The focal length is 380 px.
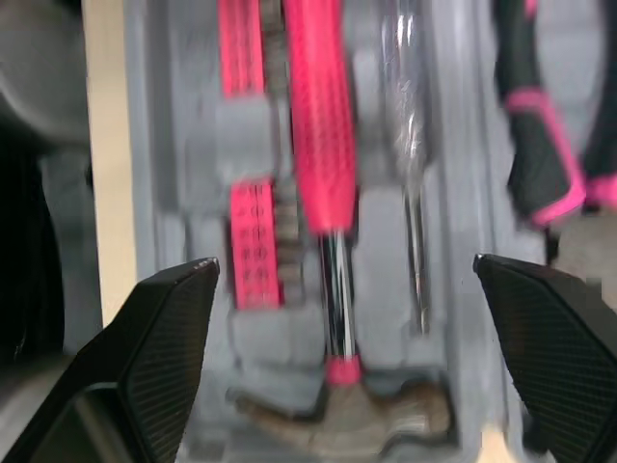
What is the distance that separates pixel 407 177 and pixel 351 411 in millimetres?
86

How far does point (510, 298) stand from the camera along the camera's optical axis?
0.275 feet

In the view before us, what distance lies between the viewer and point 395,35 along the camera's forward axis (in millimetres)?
138

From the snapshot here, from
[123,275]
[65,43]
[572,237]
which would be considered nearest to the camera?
[572,237]

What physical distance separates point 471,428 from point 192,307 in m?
0.109

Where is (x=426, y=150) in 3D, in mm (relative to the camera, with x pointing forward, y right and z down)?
(135, 41, -30)

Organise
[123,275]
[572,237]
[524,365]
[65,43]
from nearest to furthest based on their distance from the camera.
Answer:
1. [524,365]
2. [572,237]
3. [123,275]
4. [65,43]

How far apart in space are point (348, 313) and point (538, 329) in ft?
0.237

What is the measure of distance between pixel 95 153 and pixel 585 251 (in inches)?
7.41

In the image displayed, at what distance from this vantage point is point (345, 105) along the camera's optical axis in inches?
5.32

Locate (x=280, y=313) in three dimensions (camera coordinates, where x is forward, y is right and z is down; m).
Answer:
(0.140, -0.011, 0.029)

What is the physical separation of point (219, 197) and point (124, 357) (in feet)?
0.305

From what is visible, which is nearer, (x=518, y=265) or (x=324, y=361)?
(x=518, y=265)

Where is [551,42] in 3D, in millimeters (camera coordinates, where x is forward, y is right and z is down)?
(133, 85, -68)

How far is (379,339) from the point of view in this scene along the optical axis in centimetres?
13.7

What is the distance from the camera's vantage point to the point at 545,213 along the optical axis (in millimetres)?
127

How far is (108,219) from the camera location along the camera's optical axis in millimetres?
155

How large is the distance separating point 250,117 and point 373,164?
48mm

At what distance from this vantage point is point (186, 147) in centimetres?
14.7

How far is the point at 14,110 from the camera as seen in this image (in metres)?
0.232

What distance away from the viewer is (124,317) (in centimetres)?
6.6

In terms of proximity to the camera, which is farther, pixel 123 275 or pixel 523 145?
pixel 123 275

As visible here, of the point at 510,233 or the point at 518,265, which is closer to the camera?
the point at 518,265
